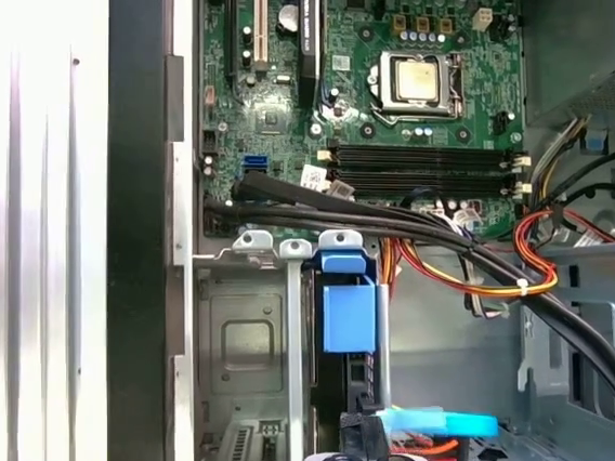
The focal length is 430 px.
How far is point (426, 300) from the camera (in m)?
0.338
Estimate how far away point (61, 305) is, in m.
0.302
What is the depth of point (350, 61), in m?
0.320
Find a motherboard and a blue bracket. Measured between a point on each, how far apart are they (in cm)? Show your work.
Motherboard: at (373, 102), depth ≈ 32.1 cm
Blue bracket: at (349, 303), depth ≈ 16.9 cm
Gap in the image plane ≈ 13.9 cm
Depth gap = 32.1 − 16.9 = 15.2 cm
Total distance = √(gap in the image plane² + depth gap²) = √(13.9² + 15.2²) = 20.6 cm
